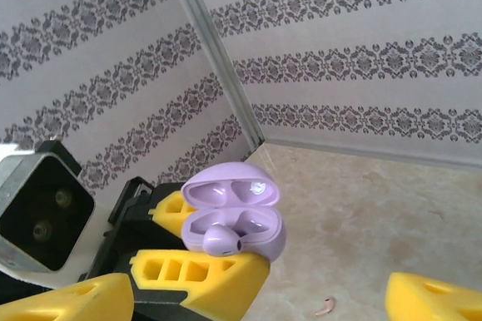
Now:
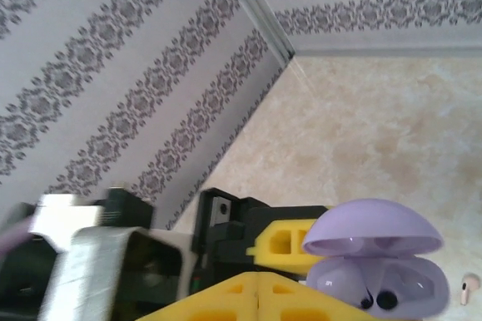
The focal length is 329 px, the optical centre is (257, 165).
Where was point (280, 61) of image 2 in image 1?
[250, 145]
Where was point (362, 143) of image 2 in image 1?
[312, 221]
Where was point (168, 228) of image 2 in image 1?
hidden
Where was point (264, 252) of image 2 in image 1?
moved
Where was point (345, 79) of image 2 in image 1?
[303, 167]
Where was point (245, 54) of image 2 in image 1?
[220, 133]
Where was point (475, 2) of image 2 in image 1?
[406, 121]
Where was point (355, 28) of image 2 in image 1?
[316, 127]
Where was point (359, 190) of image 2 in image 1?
[304, 262]
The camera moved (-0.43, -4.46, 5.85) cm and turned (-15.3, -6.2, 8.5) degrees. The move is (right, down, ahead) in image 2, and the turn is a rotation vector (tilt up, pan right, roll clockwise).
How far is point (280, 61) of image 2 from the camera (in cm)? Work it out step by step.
Same point in image 1: (250, 145)
Lens distortion: small
Without the rotation = (250, 145) rotated by (15.3, 6.2, -8.5) degrees = (276, 52)
Disparity in y = 52 - 61 = -9 px, too small to triangulate
Estimated depth: about 90.0 cm
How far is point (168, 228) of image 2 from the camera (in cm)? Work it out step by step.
Same point in image 1: hidden, so can't triangulate
Estimated depth: about 80.1 cm
